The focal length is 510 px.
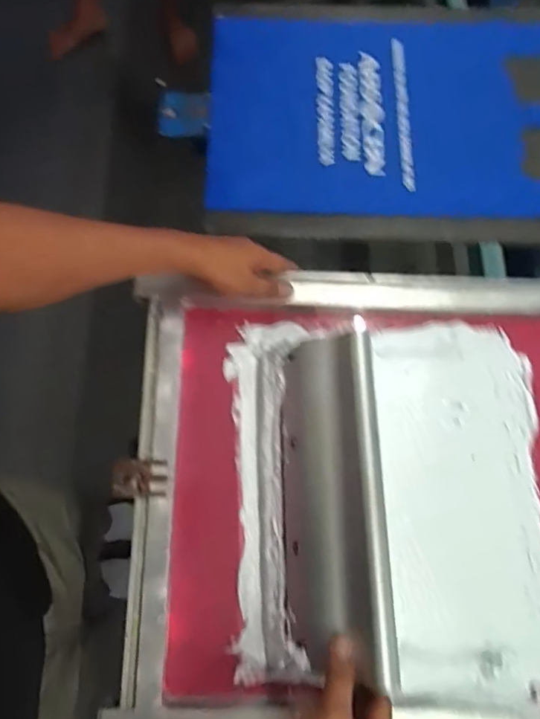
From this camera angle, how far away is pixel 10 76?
1779 millimetres

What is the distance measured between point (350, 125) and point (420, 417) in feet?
1.38

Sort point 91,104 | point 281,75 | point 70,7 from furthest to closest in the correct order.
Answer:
point 91,104 > point 70,7 > point 281,75

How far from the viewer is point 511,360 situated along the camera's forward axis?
64.1 cm

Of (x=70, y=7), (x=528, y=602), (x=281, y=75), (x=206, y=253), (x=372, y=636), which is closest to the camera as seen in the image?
(x=372, y=636)

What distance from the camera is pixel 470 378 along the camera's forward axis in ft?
2.07

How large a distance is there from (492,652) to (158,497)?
1.201 feet

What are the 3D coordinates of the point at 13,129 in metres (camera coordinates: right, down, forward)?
(-1.027, -0.919, 1.883)

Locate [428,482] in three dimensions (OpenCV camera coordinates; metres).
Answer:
(0.175, 0.134, 0.612)

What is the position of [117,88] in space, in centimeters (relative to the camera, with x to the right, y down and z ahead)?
(-59.3, -105.2, 184.6)

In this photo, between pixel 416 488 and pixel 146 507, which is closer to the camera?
pixel 146 507

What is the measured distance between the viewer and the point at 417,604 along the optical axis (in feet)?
1.86

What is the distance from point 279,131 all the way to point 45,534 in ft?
2.04

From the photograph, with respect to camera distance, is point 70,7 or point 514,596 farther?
point 70,7

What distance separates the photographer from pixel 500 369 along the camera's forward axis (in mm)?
636

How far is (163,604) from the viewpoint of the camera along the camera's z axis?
20.45 inches

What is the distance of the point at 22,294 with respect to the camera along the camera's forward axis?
42.0cm

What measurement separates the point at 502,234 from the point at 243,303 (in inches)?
14.22

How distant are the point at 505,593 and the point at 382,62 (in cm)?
70.8

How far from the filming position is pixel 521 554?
1.940 feet

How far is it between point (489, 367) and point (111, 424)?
25.98 inches

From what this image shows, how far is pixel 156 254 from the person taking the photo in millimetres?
496
